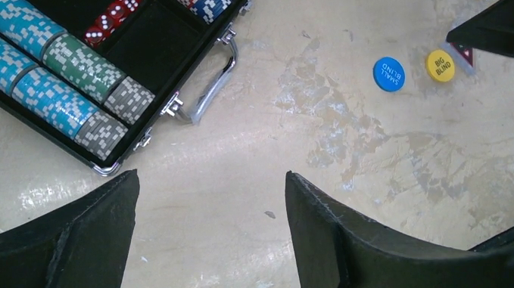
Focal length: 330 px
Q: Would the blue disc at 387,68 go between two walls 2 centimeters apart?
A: nope
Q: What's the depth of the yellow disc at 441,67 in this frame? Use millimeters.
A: 484 millimeters
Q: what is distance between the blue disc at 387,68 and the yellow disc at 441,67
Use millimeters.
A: 99 millimeters
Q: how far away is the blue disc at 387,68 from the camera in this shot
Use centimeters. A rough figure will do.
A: 46 centimeters
